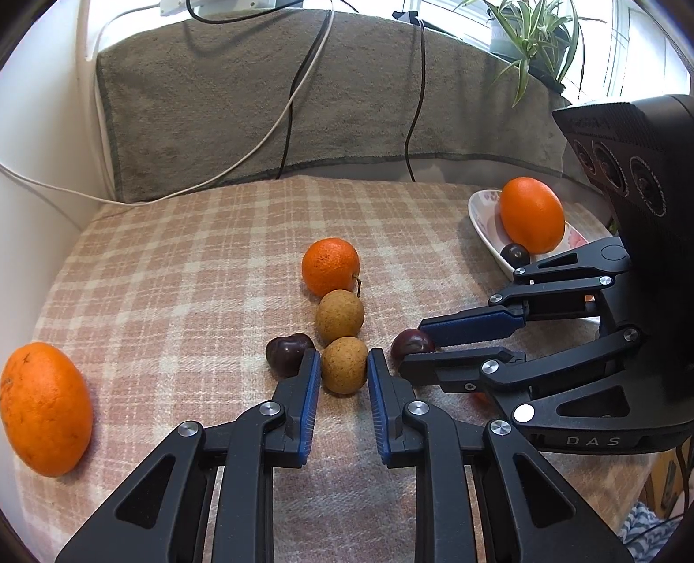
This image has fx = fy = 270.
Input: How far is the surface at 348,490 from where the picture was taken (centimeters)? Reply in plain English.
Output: The distance between the lens and the surface at 348,490 is 9 cm.
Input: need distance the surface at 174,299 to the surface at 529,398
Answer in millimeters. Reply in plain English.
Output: Measured point to point, the surface at 174,299 and the surface at 529,398 are 194 mm apart.
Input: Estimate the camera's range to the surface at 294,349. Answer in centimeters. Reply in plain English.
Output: The surface at 294,349 is at a depth of 12 cm.
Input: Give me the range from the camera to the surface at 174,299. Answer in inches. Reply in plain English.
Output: The surface at 174,299 has a depth from the camera of 6 in.
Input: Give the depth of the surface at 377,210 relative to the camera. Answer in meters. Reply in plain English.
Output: The z-distance from the camera to the surface at 377,210 is 0.25 m.
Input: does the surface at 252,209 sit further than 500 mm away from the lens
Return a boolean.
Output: False
